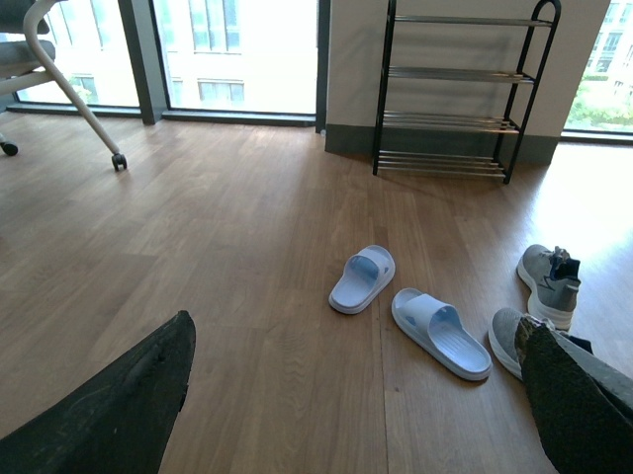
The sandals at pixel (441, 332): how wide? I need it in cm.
9.1
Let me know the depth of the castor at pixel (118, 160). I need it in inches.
58.6
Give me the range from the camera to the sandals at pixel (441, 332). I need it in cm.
72.1
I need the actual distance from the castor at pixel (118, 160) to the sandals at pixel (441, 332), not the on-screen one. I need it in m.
1.333
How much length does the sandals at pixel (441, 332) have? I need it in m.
0.221
